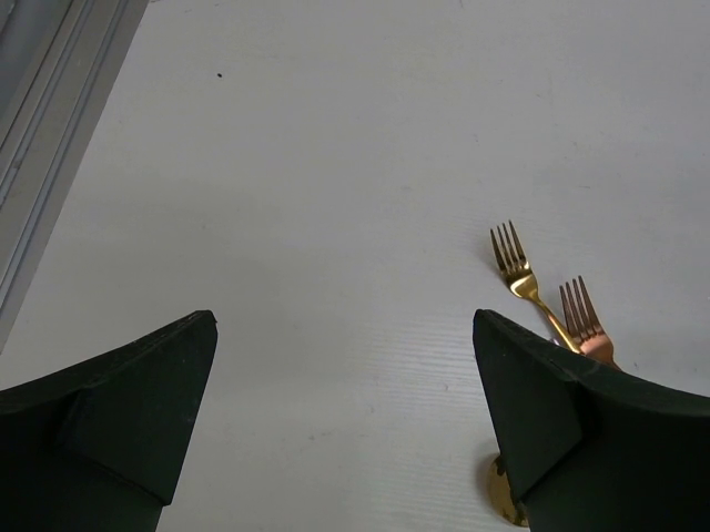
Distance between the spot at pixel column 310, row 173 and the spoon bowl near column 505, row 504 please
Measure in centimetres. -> Approximately 26.2 cm.
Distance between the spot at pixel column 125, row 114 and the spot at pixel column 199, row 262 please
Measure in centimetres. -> Approximately 14.7 cm.
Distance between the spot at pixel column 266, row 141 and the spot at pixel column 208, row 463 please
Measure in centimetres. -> Approximately 23.7 cm.
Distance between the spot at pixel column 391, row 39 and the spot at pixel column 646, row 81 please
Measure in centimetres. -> Approximately 25.0 cm.
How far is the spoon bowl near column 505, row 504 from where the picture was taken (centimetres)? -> Roughly 25.3 cm.
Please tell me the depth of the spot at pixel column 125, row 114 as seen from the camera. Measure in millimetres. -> 344 mm or so.
